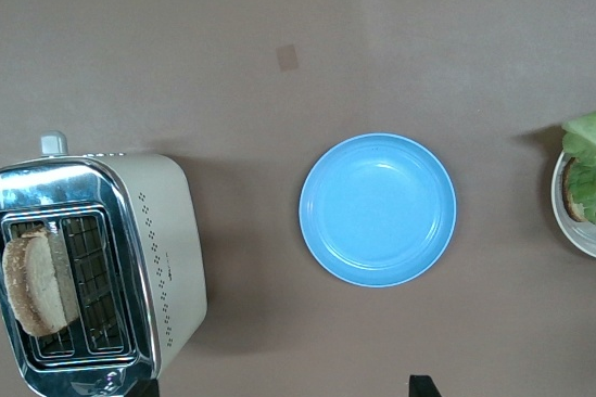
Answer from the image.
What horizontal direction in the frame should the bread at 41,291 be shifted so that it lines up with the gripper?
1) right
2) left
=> 1
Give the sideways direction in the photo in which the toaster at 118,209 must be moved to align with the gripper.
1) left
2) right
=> 2
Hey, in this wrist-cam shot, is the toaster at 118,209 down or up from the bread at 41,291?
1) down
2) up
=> 2
